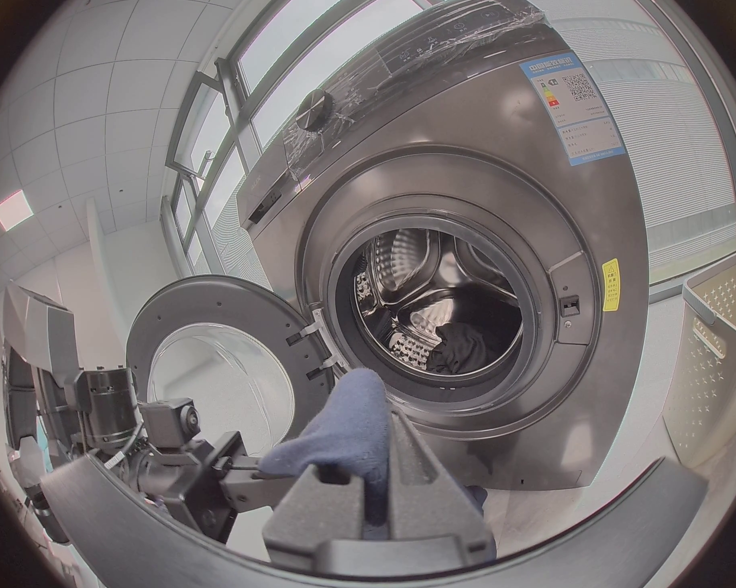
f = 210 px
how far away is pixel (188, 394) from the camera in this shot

~11.0 inches.

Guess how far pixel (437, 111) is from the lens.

~6.3 inches.

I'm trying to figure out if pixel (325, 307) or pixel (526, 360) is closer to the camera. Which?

Pixel (526, 360).

